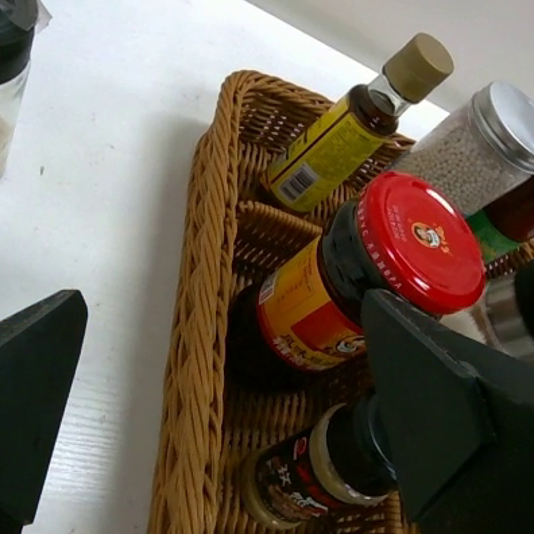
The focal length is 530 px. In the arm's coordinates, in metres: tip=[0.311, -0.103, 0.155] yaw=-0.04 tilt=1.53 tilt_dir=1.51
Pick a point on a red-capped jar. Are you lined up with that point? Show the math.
Red-capped jar: at (399, 239)
Where the gripper would land if lowered straight down: (80, 435)
Offset right in the picture ≈ 0.076 m
Offset up in the picture ≈ 0.048 m
Picture right, in the arm's axes = (cos(yaw), sin(yaw)) = (cos(-0.04), sin(-0.04)) = (0.999, -0.040)
Picture up, in the arm's axes = (-sin(yaw), cos(yaw)) = (0.040, 0.999)
Move = offset right · picture right + offset up · picture up = 0.076 · (0.999, -0.040) + 0.048 · (0.040, 0.999) = (0.078, 0.045) m
New position = tip + move = (0.311, -0.103) + (0.078, 0.045) = (0.389, -0.058) m
Length of the move = √(0.078² + 0.045²) = 0.090 m
Lined up (within 0.02 m)? 0.090 ≥ 0.02, so no
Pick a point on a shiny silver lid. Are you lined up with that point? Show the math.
Shiny silver lid: at (513, 124)
Where the gripper would land if lowered straight down: (80, 435)
Offset right in the picture ≈ 0.165 m
Offset up in the picture ≈ 0.148 m
Picture right, in the arm's axes = (cos(yaw), sin(yaw)) = (cos(-0.04), sin(-0.04)) = (0.999, -0.040)
Picture up, in the arm's axes = (-sin(yaw), cos(yaw)) = (0.040, 0.999)
Move = offset right · picture right + offset up · picture up = 0.165 · (0.999, -0.040) + 0.148 · (0.040, 0.999) = (0.171, 0.141) m
New position = tip + move = (0.311, -0.103) + (0.171, 0.141) = (0.482, 0.038) m
Length of the move = √(0.171² + 0.141²) = 0.222 m
Lined up (within 0.02 m)? 0.222 ≥ 0.02, so no
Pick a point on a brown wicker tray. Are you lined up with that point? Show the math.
Brown wicker tray: at (267, 236)
Where the gripper would land if lowered straight down: (80, 435)
Offset right in the picture ≈ 0.078 m
Offset up in the picture ≈ 0.116 m
Picture right, in the arm's axes = (cos(yaw), sin(yaw)) = (cos(-0.04), sin(-0.04)) = (0.999, -0.040)
Picture up, in the arm's axes = (-sin(yaw), cos(yaw)) = (0.040, 0.999)
Move = offset right · picture right + offset up · picture up = 0.078 · (0.999, -0.040) + 0.116 · (0.040, 0.999) = (0.083, 0.113) m
New position = tip + move = (0.311, -0.103) + (0.083, 0.113) = (0.394, 0.010) m
Length of the move = √(0.083² + 0.113²) = 0.140 m
Lined up (within 0.02 m)? 0.140 ≥ 0.02, so no
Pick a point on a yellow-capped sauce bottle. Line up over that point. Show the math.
Yellow-capped sauce bottle: at (324, 155)
Where the gripper would land if lowered straight down: (80, 435)
Offset right in the picture ≈ 0.099 m
Offset up in the picture ≈ 0.163 m
Picture right, in the arm's axes = (cos(yaw), sin(yaw)) = (cos(-0.04), sin(-0.04)) = (0.999, -0.040)
Picture up, in the arm's axes = (-sin(yaw), cos(yaw)) = (0.040, 0.999)
Move = offset right · picture right + offset up · picture up = 0.099 · (0.999, -0.040) + 0.163 · (0.040, 0.999) = (0.105, 0.159) m
New position = tip + move = (0.311, -0.103) + (0.105, 0.159) = (0.416, 0.056) m
Length of the move = √(0.105² + 0.159²) = 0.191 m
Lined up to begin with (within 0.02 m)? 0.191 ≥ 0.02, so no
